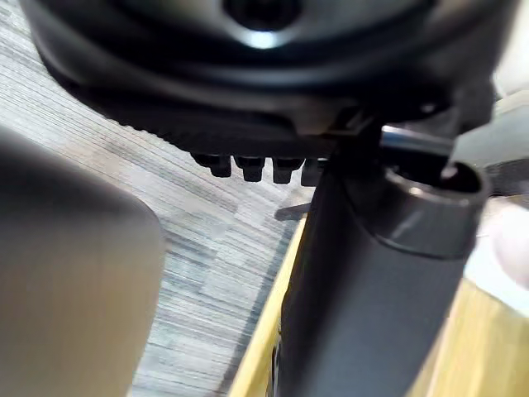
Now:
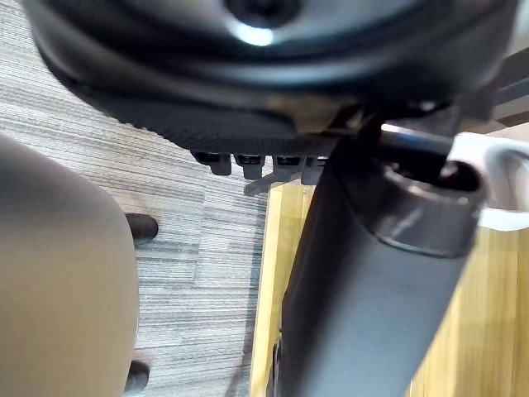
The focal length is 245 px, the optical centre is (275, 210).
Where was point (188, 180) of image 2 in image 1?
[228, 189]
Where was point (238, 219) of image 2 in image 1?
[261, 239]
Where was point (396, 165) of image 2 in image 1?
on the gripper
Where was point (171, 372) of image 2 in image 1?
[148, 372]
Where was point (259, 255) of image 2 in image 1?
[270, 280]
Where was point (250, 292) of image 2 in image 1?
[250, 315]
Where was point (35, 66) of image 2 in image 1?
hidden
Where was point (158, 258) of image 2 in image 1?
[176, 252]
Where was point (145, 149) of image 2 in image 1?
hidden
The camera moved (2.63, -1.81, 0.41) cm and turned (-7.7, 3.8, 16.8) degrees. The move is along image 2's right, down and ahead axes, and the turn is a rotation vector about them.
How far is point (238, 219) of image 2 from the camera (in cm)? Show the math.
In image 1: (261, 239)
Lens distortion: small
Corrected for the turn = (261, 239) rotated by (7.7, -3.8, -16.8) degrees = (249, 212)
Disparity in x = 249 - 238 = 11 px
Pixels from centre = 249 - 275 = -26 px
Depth = (focal length * move right - pixels from centre * move ahead) / disparity = (245 * 2.63 - (-26) * 0.41) / 11 = (644.35 - (-10.66)) / 11 = 655.01 / 11 = 59.5 cm
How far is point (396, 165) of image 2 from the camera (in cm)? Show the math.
In image 1: it moves with the camera, so can't triangulate
Depth: about 4.5 cm
